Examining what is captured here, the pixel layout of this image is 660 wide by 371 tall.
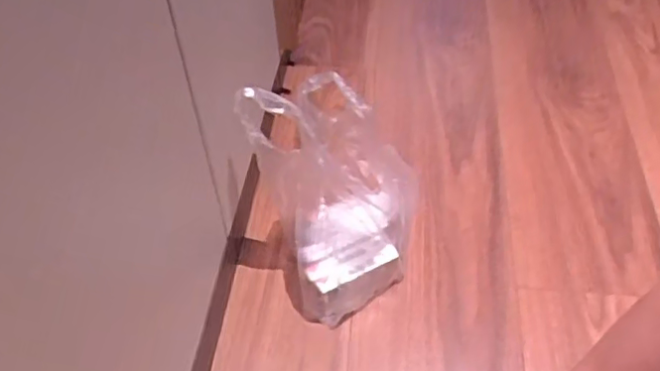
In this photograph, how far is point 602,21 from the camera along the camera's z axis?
106.4cm

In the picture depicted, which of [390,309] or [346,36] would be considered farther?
[346,36]

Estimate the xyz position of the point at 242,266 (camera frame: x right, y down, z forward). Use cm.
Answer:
(-10.7, 9.9, 75.5)

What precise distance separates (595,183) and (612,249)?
4.27 inches

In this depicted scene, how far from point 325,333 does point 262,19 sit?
20.08 inches

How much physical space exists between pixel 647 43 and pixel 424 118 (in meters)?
0.38

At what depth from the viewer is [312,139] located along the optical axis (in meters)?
0.65

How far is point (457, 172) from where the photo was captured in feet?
2.83

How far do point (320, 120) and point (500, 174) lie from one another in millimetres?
313

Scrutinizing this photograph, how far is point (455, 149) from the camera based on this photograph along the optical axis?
872 millimetres

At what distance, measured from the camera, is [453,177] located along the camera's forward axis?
0.86 meters

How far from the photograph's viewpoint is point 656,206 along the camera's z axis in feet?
2.64

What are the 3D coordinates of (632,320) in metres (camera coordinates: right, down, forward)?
(0.223, 0.100, 0.455)

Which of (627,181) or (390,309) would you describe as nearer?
(390,309)

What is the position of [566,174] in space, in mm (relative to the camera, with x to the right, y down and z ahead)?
(320, -15, 839)

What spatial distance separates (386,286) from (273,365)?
16.3 centimetres

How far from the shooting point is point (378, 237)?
0.72 metres

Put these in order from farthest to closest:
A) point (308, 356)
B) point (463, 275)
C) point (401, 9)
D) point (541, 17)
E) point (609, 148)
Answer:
point (401, 9) > point (541, 17) > point (609, 148) > point (463, 275) > point (308, 356)

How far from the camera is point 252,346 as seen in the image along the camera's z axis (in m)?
0.69

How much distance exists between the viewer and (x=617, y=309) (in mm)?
718

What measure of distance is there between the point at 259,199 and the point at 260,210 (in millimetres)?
26

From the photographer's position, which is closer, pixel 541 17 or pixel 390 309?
pixel 390 309

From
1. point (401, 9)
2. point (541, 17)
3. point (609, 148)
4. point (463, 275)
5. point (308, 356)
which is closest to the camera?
point (308, 356)
